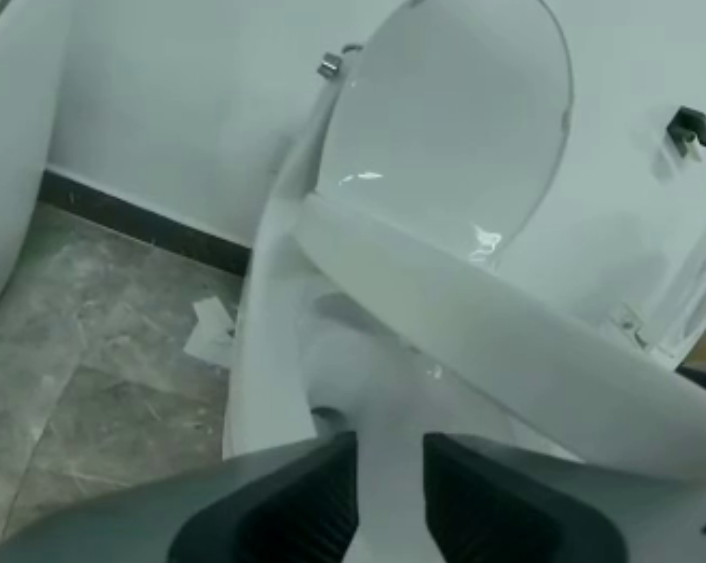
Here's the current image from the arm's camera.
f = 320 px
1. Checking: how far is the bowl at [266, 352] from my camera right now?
9.1in
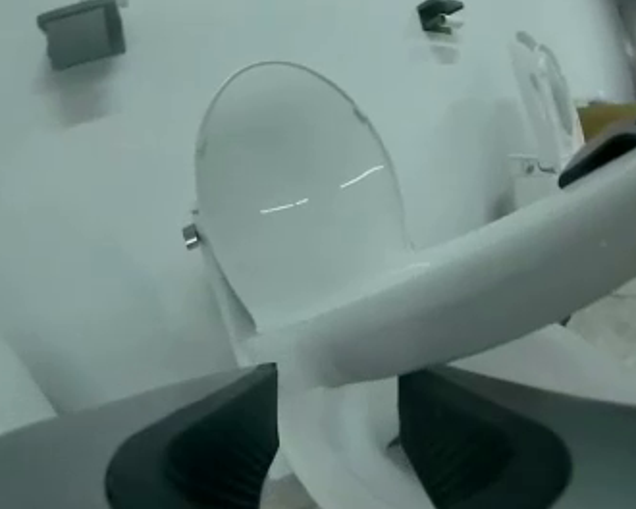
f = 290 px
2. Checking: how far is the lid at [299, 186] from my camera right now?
18.7in
